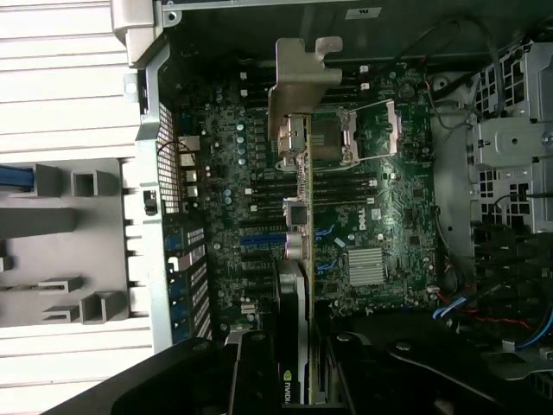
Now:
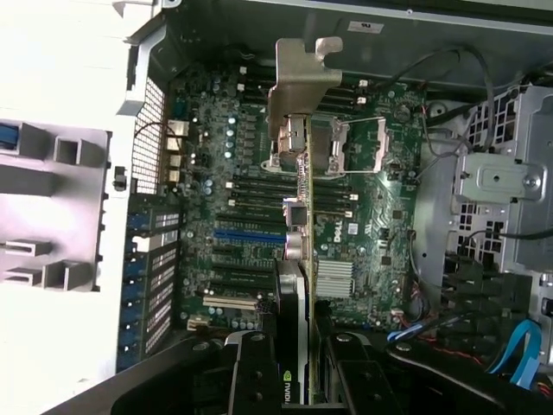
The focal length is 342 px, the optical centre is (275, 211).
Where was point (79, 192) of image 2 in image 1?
[100, 222]
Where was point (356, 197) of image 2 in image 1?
[375, 183]
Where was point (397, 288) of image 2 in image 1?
[429, 265]
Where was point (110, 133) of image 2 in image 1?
[121, 160]
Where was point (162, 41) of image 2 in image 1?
[166, 60]
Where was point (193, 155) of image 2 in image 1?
[207, 167]
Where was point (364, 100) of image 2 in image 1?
[367, 86]
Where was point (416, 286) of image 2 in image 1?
[447, 261]
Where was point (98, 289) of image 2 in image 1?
[134, 315]
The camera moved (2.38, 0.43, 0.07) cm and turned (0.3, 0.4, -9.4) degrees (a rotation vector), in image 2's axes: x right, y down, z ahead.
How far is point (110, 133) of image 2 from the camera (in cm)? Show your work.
Match in image 1: (121, 160)
Lens distortion: small
Without the rotation = (121, 160) rotated by (-0.3, -0.4, 9.4) degrees = (129, 137)
Disparity in x = 129 - 110 = 19 px
Pixels from centre = 129 - 275 = -146 px
Depth = (focal length × move right - pixels from centre × move ahead) / disparity = (342 × 2.38 - (-146) × 0.07) / 19 = (813.96 - (-10.22)) / 19 = 824.18 / 19 = 43.4 cm
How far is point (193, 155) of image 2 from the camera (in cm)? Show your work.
Match in image 1: (207, 167)
Lens distortion: small
Without the rotation = (207, 167) rotated by (-0.3, -0.4, 9.4) degrees = (213, 158)
Disparity in x = 213 - 193 = 20 px
Pixels from centre = 213 - 275 = -62 px
Depth = (focal length × move right - pixels from centre × move ahead) / disparity = (342 × 2.38 - (-62) × 0.07) / 20 = (813.96 - (-4.34)) / 20 = 818.3 / 20 = 40.9 cm
